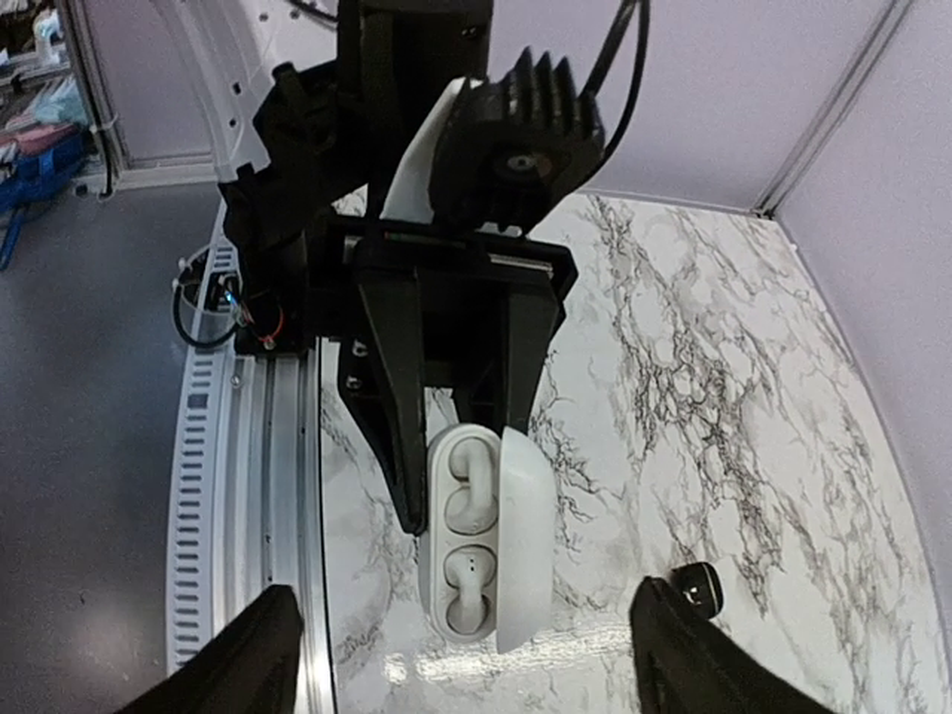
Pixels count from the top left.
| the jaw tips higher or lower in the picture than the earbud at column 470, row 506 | Lower. |
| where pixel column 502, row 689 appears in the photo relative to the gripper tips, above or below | Below. |
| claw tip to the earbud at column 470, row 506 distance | 43 mm. |
